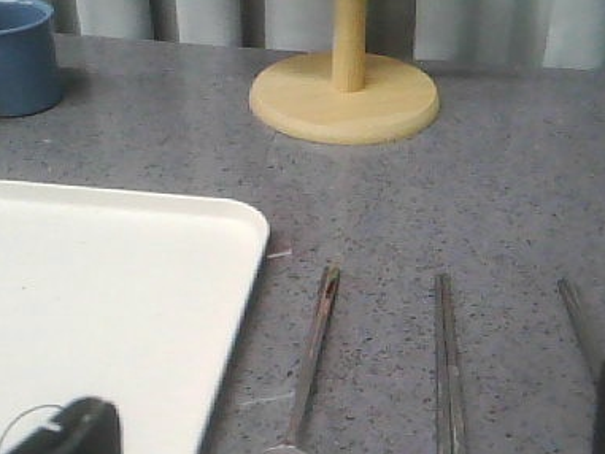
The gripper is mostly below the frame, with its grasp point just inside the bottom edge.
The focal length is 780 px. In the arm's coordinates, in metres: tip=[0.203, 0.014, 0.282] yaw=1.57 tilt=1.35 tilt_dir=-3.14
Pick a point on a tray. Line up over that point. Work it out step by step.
Tray: at (5, 300)
Going straight down, the gripper lands: below the picture
Offset right in the picture ~ -0.184 m
Offset up in the picture ~ 0.238 m
Picture right, in the arm's axes = (cos(yaw), sin(yaw)) = (cos(1.57), sin(1.57)) = (0.001, 1.000)
Picture up, in the arm's axes = (-sin(yaw), cos(yaw)) = (-1.000, 0.001)
Move = offset right * picture right + offset up * picture up = -0.184 * (0.001, 1.000) + 0.238 * (-1.000, 0.001) = (-0.238, -0.184) m
Target = tip + move = (0.203, 0.014) + (-0.238, -0.184) = (-0.035, -0.170) m
Length of the move = sqrt((-0.238)**2 + (-0.184)**2) = 0.301 m
Lined up already (within 0.02 m)? 0.301 >= 0.02, so no
